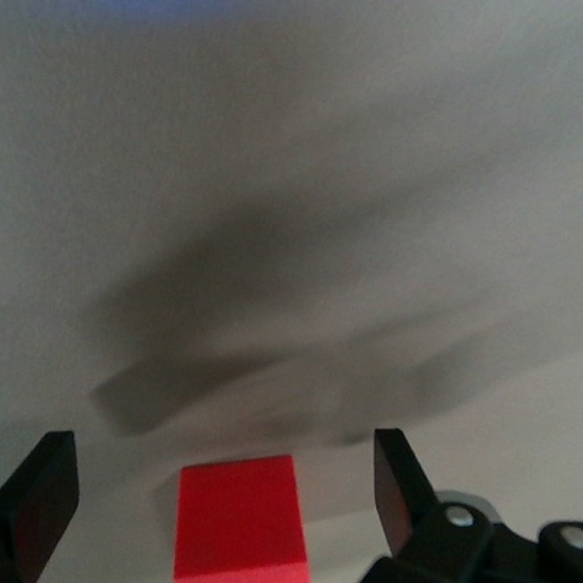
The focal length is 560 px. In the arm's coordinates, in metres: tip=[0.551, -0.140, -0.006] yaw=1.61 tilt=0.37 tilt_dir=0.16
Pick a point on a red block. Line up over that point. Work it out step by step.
Red block: at (237, 533)
Spot straight below the gripper: (225, 426)
Error right in the image: about 0.002 m
Error up in the image: about -0.019 m
Image right, in the arm's axes = (cos(yaw), sin(yaw)) = (cos(1.61), sin(1.61)) = (-0.039, 0.999)
Image up, in the arm's axes = (-sin(yaw), cos(yaw)) = (-0.999, -0.039)
Move = error right * image right + error up * image up = 0.002 * (-0.039, 0.999) + (-0.019) * (-0.999, -0.039) = (0.019, 0.003) m
New position = tip + move = (0.551, -0.140) + (0.019, 0.003) = (0.570, -0.137) m
Distance to move = sqrt(0.019^2 + 0.003^2) = 0.019 m
Lined up before moving (within 0.02 m)? 0.019 < 0.02, so yes
